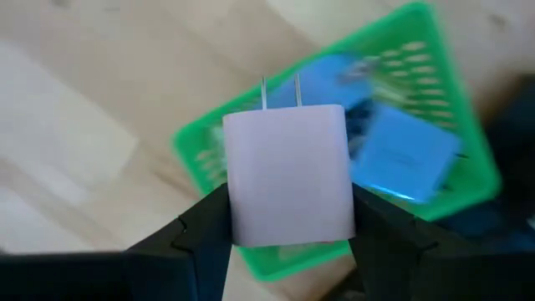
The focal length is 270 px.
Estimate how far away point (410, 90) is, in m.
0.16
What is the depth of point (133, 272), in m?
0.04
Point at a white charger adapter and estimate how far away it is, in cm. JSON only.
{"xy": [290, 189], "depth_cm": 8.4}
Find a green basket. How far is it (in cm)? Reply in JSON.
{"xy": [402, 40], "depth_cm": 15.0}
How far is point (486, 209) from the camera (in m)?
0.18
